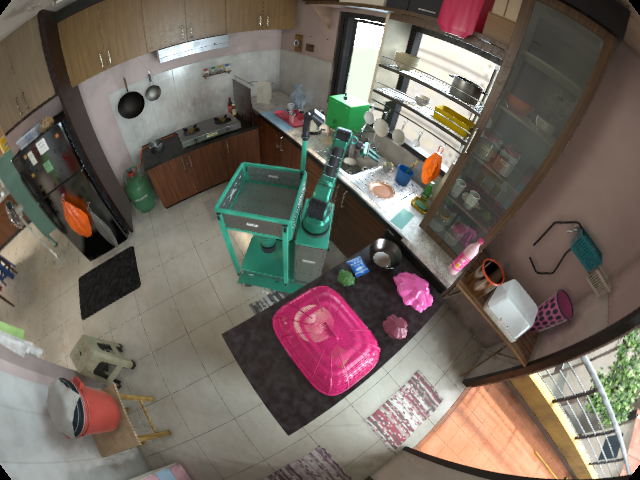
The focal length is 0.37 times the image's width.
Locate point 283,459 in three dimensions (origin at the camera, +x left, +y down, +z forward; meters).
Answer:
(0.274, 1.646, 1.207)

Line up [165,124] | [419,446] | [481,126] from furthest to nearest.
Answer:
1. [165,124]
2. [419,446]
3. [481,126]

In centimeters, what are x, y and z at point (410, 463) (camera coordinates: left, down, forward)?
(-63.4, 156.6, 103.0)

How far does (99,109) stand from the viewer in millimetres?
1440

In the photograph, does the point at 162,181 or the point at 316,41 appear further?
the point at 162,181

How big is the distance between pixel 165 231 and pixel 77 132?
149.7cm

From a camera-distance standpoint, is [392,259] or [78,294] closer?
[392,259]

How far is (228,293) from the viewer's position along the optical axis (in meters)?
1.983

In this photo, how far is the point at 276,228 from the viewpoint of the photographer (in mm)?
1307

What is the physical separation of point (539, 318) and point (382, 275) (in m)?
1.238

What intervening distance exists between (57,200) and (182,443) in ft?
7.851

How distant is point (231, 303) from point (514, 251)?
91.95 inches

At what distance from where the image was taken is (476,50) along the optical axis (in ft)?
2.915

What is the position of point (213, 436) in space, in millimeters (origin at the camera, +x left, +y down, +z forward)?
(820, 1513, 1234)

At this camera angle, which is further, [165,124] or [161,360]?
[165,124]

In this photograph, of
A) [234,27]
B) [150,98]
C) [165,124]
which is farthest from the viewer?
[165,124]

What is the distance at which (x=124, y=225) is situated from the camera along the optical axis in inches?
82.75

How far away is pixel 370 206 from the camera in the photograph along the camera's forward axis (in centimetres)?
158.4

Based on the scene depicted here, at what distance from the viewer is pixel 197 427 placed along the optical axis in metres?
1.251

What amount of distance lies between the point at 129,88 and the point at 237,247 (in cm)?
219.5

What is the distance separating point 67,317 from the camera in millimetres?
1441

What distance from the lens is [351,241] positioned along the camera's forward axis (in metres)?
2.044

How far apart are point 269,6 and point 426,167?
91.01 inches
